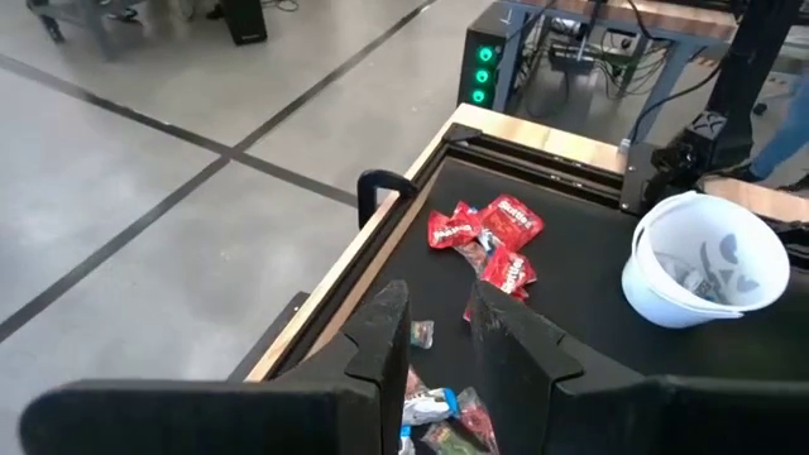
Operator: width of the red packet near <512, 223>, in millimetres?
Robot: 79 millimetres
